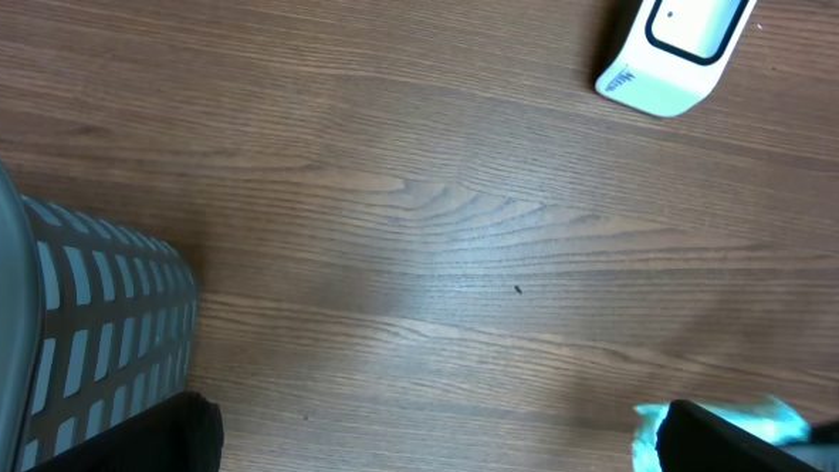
alignment move for the scanner seen at [676, 51]? Reply in plain English. Answer: 19.6 centimetres to the right and 5.8 centimetres up to line up with the scanner seen at [676, 51].
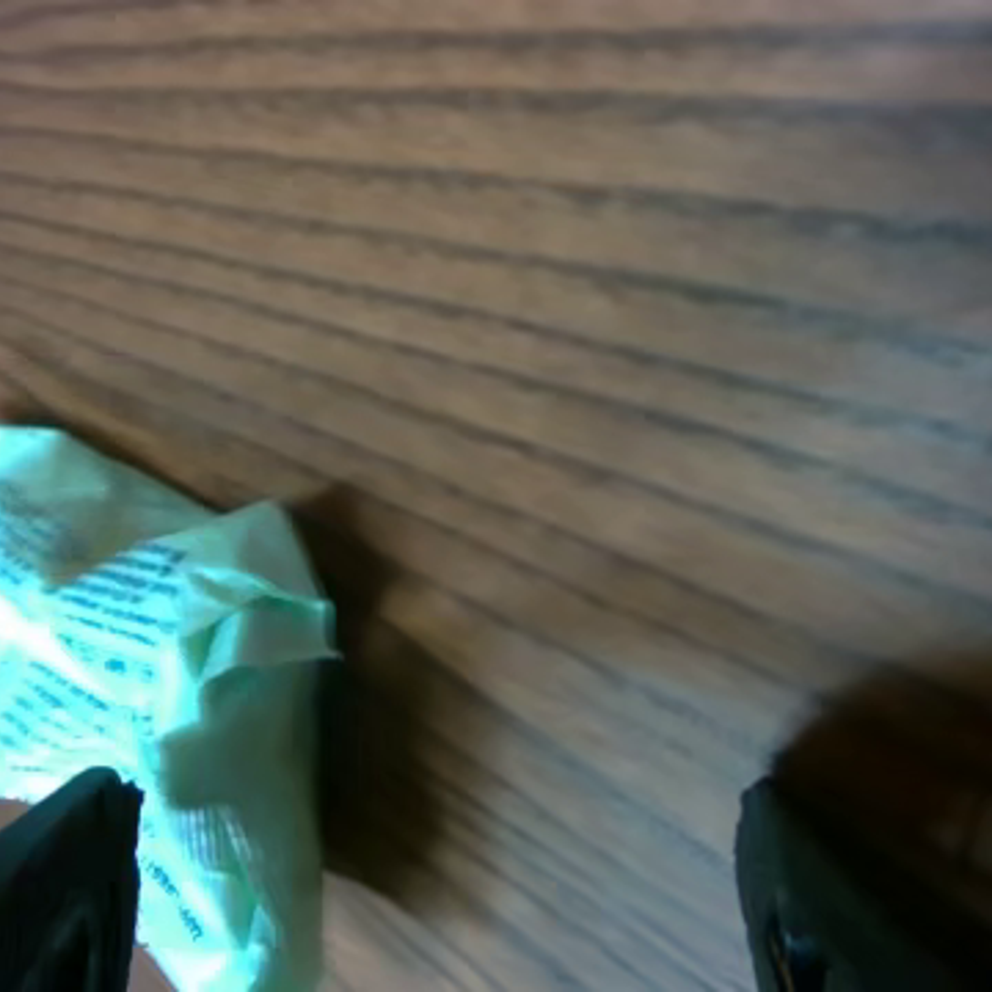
alignment move for the packet seen at [97, 648]? Reply in plain English. Answer: 4.9 centimetres to the left and 0.1 centimetres up to line up with the packet seen at [97, 648].
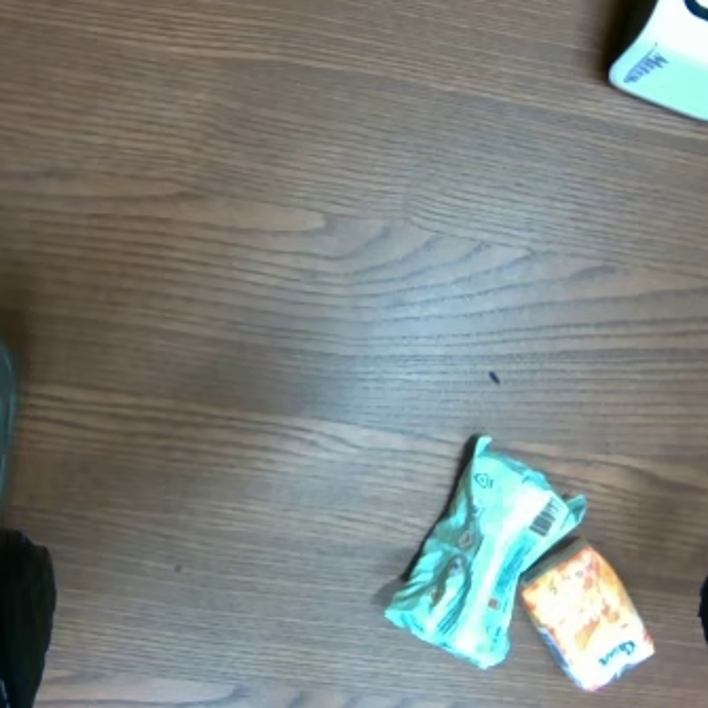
alignment move for the orange pouch? Reply in plain English. Answer: 12.8 centimetres to the right and 25.7 centimetres down to line up with the orange pouch.
